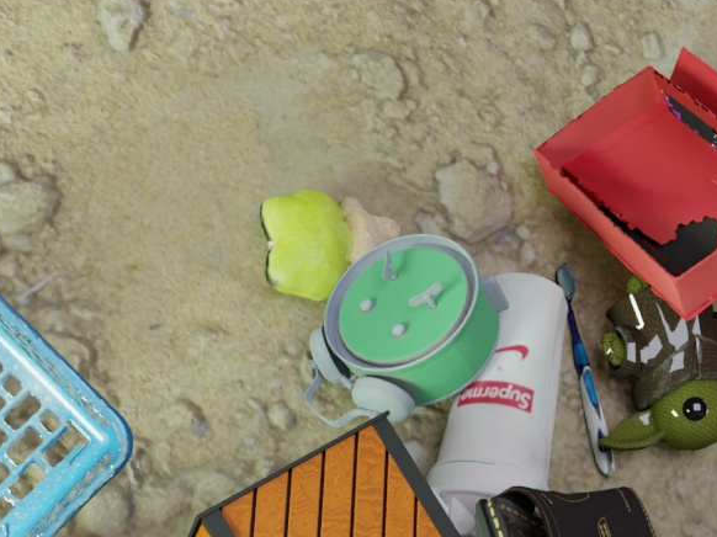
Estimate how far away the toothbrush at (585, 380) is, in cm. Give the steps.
Opposite edges: (563, 263), (607, 477)
True size parallel to the image plane: about 18.3 cm
Size in pixels = sqrt((607 - 563)^2 + (477 - 263)^2) = 218 px
Focal length: about 1130 px
Depth = focal length * true size / size in pixels = 1130 * 18.3 / 218 = 94.9 cm
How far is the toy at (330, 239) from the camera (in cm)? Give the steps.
Opposite edges: (263, 234), (400, 234)
True size parallel to the image plane: about 10.7 cm
Size in pixels = 400 - 263 = 137 px
Depth = focal length * true size / size in pixels = 1130 * 10.7 / 137 = 88.3 cm
